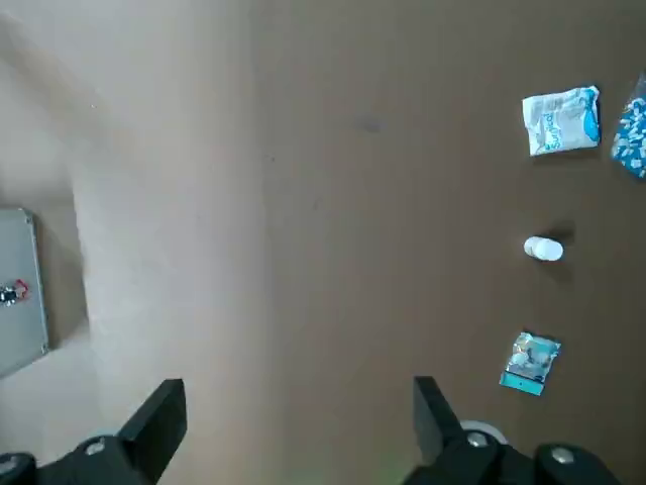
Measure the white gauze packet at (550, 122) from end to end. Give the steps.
True size ≈ 10.7 cm
Edges: (525, 126), (597, 115)
Size in pixels = √((597 − 525)² + (126 − 115)²) = 73 px
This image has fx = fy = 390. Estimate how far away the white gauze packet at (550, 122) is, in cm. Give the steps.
Depth = focal length × true size ÷ size in pixels = 390 × 10.7 ÷ 73 = 57.2 cm
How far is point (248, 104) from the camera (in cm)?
61.5
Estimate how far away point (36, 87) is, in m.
0.618
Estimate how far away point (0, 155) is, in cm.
63.1
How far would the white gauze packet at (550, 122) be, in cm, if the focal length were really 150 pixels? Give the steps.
Depth = focal length × true size ÷ size in pixels = 150 × 10.7 ÷ 73 = 22.0 cm
